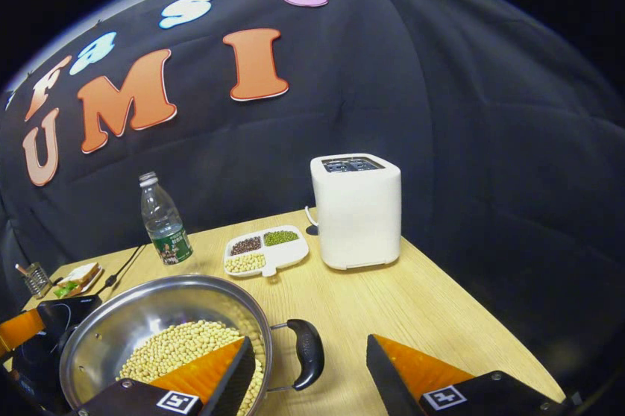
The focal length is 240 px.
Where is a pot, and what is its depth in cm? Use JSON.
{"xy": [177, 300], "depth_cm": 28.2}
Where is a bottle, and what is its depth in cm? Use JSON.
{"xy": [160, 214], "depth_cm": 33.2}
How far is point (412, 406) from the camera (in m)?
0.06
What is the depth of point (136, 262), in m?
0.53
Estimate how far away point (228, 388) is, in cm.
8.6
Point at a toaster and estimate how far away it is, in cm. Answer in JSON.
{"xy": [356, 180], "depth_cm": 30.2}
